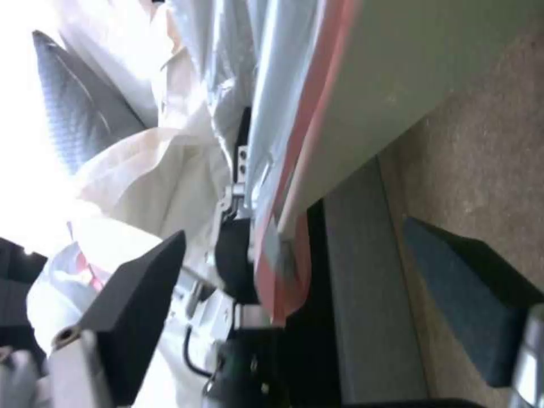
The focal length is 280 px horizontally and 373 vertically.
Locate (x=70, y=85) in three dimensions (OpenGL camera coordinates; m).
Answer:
(-0.437, 0.193, -0.588)

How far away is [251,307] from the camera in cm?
20.9

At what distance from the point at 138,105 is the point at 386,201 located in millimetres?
624

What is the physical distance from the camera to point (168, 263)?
0.11 metres

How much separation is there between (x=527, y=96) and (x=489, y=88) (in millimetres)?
57

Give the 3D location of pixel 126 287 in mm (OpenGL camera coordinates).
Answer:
(-47, -20, -87)

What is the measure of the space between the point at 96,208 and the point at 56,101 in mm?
388

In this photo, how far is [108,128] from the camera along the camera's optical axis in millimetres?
602

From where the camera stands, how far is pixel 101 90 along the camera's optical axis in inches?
24.70

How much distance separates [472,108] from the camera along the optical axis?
1.527ft

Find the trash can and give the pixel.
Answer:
(396, 80)

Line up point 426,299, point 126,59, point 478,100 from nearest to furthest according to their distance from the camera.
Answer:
point 478,100
point 426,299
point 126,59

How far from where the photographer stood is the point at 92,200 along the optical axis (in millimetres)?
349

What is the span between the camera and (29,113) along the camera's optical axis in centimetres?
60.4

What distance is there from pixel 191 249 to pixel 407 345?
457mm

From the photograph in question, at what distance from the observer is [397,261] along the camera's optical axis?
617 mm

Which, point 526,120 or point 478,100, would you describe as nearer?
point 526,120
